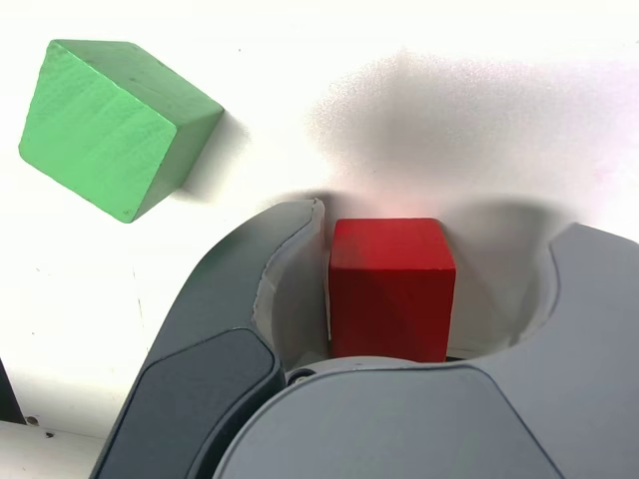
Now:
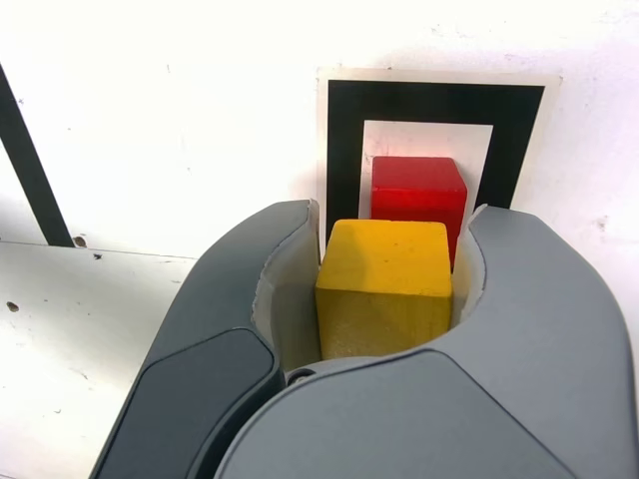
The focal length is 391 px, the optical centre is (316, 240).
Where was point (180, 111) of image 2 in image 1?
[148, 335]
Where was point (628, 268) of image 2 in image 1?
out of view
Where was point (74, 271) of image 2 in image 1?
[22, 443]
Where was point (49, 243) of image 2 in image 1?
[0, 419]
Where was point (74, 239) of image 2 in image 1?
[26, 418]
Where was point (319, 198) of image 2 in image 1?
hidden
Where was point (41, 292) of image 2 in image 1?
out of view
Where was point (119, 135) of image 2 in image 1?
[84, 344]
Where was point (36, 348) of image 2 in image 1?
out of view
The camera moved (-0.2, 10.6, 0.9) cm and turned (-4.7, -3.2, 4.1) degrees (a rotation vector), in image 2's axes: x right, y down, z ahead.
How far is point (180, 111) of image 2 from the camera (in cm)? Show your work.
Same point in image 1: (148, 335)
Lens distortion: small
Corrected for the turn = (148, 335) rotated by (4.7, 3.2, -4.1) degrees = (182, 310)
Disparity in y = 310 - 111 = 199 px
Pixels from centre = 310 - 240 = 70 px
Depth = (focal length * move down - pixels from centre * move ahead) / disparity = (391 * 10.6 - 70 * 0.9) / 199 = (4144.6 - 63) / 199 = 4081.6 / 199 = 20.5 cm
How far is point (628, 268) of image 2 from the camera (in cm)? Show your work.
Same point in image 1: out of view, so can't triangulate
Depth: about 21.6 cm
